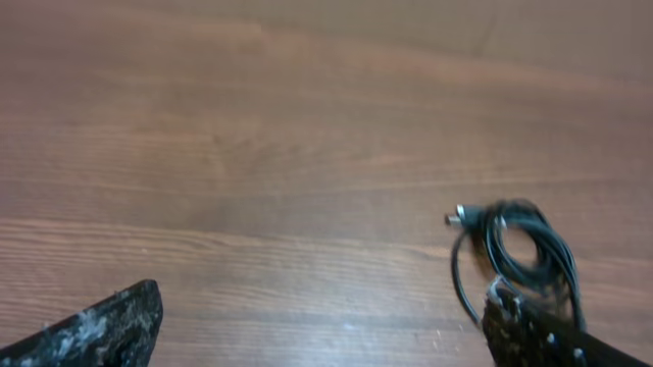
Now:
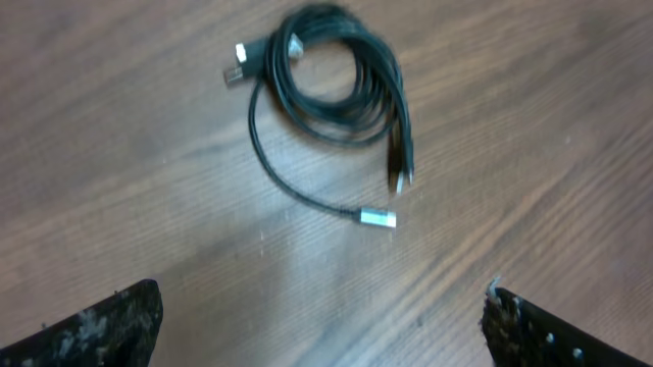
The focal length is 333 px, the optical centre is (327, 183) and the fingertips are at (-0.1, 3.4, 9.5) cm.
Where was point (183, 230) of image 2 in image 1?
[386, 295]
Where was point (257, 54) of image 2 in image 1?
[471, 214]
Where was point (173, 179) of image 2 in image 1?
[392, 259]
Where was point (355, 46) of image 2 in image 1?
[538, 238]
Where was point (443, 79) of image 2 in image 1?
[609, 292]
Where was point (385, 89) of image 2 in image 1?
[561, 275]
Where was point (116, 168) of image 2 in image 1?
[362, 236]
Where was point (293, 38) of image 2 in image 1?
[502, 217]
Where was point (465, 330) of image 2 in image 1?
out of view
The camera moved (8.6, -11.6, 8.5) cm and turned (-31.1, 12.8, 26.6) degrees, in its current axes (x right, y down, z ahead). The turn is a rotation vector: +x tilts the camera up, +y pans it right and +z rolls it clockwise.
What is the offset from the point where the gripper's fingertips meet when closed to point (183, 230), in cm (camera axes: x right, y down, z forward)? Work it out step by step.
In image 1: (386, 295)
Lens distortion: small
With the camera's turn undone = (386, 295) rotated by (31.1, -12.8, -26.6) degrees = (312, 94)
Parallax in y = 94 - 230 = -136 px
Pixels from centre = 94 - 183 = -89 px
Depth = (focal length × move down - pixels from centre × move ahead) / parallax = (333 × (-11.6) - (-89) × 8.5) / (-136) = (-3862.8 - (-756.5)) / (-136) = -3106.3 / (-136) = 22.8 cm
Right of the camera = (x - centre x) × depth / focal length = (183 - 327) × 22.8 / 333 = -9.9 cm
Down from the camera = (y - centre y) × depth / focal length = (230 - 183) × 22.8 / 333 = 3.2 cm
From the fingertips = (right, down, depth) - fingertips = (-9.9, 3.2, 22.8) - (-0.1, 3.4, 9.5) = (-9.8, -0.2, 13.3) cm
Would the fingertips close on that exact spot? no
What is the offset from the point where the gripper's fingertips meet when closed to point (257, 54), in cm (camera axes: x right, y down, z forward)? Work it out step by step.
In image 1: (471, 214)
Lens distortion: small
With the camera's turn undone = (471, 214) rotated by (31.1, -12.8, -26.6) degrees = (359, -27)
Parallax in x = 359 - 257 = 102 px
Pixels from centre = 359 - 327 = 32 px
Depth = (focal length × move right - pixels from centre × move ahead) / parallax = (333 × 8.6 - 32 × 8.5) / 102 = (2863.8 - 272) / 102 = 2591.8 / 102 = 25.4 cm
Right of the camera = (x - centre x) × depth / focal length = (257 - 327) × 25.4 / 333 = -5.3 cm
Down from the camera = (y - centre y) × depth / focal length = (54 - 183) × 25.4 / 333 = -9.8 cm
From the fingertips = (right, down, depth) - fingertips = (-5.3, -9.8, 25.4) - (-0.1, 3.4, 9.5) = (-5.2, -13.2, 15.9) cm
Would the fingertips close on that exact spot? no
